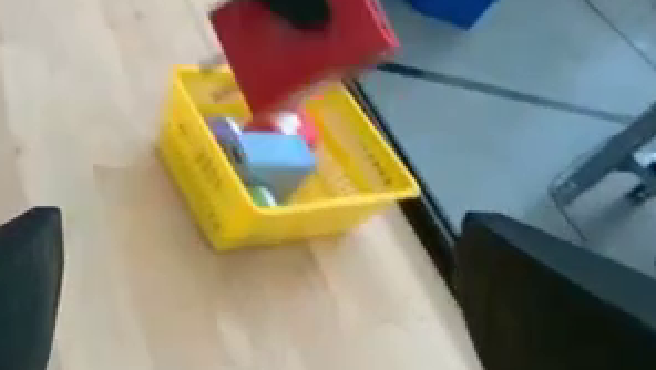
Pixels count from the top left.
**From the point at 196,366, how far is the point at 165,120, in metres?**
0.156 metres

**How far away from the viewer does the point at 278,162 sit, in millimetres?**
439 millimetres

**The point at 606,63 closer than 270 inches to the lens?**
yes

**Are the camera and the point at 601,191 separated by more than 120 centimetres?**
yes

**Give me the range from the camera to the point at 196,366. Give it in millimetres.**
363 millimetres

